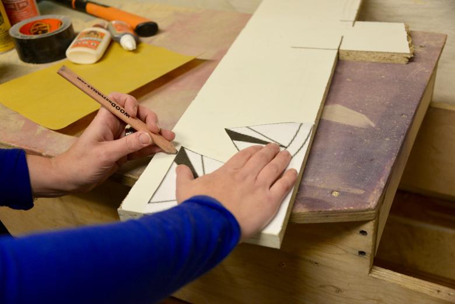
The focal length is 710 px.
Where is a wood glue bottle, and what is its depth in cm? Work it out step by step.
Location: (89, 45)
Edges: (70, 60), (107, 30)
Size in the image = √((107 − 70)² + (60 − 30)²) = 48 px
Actual size ≈ 7.6 cm
Distance = focal length × actual size ÷ size in the image = 710 × 7.6 ÷ 48 = 112.4 cm
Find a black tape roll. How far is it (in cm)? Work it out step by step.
Location: (42, 38)
Edges: (14, 44), (73, 31)
Size in the image = √((73 − 14)² + (44 − 31)²) = 60 px
Actual size ≈ 9.8 cm
Distance = focal length × actual size ÷ size in the image = 710 × 9.8 ÷ 60 = 116.0 cm
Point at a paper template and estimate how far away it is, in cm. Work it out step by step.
Location: (241, 141)
Edges: (146, 204), (307, 147)
Size in the image = √((307 − 146)² + (204 − 147)²) = 171 px
Actual size ≈ 21.1 cm
Distance = focal length × actual size ÷ size in the image = 710 × 21.1 ÷ 171 = 87.6 cm
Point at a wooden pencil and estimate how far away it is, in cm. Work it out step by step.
Location: (114, 108)
Edges: (59, 69), (176, 152)
Size in the image = √((176 − 59)² + (152 − 69)²) = 143 px
Actual size ≈ 18.0 cm
Distance = focal length × actual size ÷ size in the image = 710 × 18.0 ÷ 143 = 89.4 cm
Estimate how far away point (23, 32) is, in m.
1.151
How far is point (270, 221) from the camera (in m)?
0.792
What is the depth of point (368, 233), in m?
0.881
